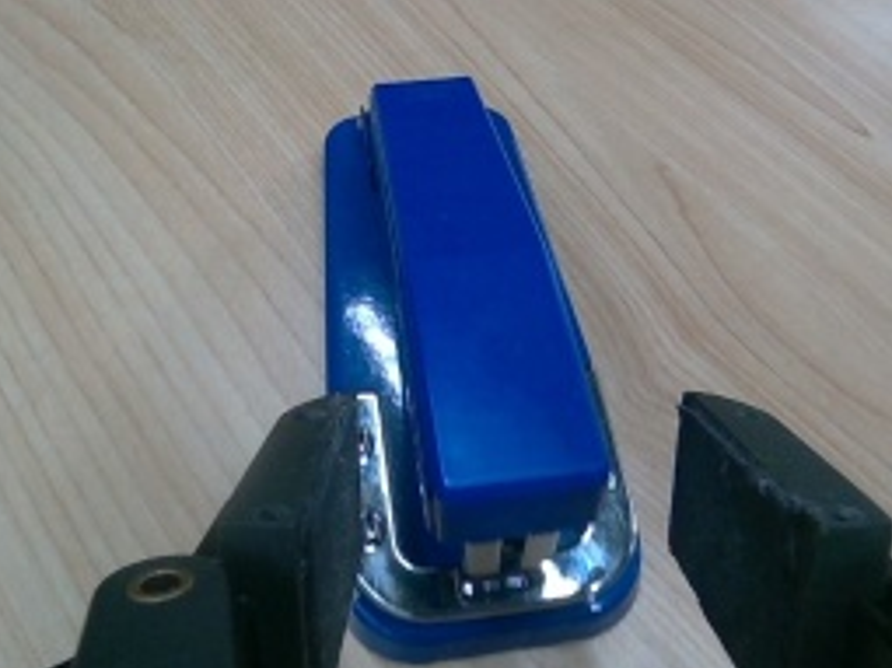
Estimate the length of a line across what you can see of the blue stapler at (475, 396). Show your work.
Physical span ≈ 11.2 cm
Endpoints: (441, 81), (503, 648)
Apparent span = sqrt((503 - 441)^2 + (648 - 81)^2) = 570 px
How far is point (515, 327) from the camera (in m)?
0.109
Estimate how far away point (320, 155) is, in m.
0.201
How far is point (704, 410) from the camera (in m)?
0.096
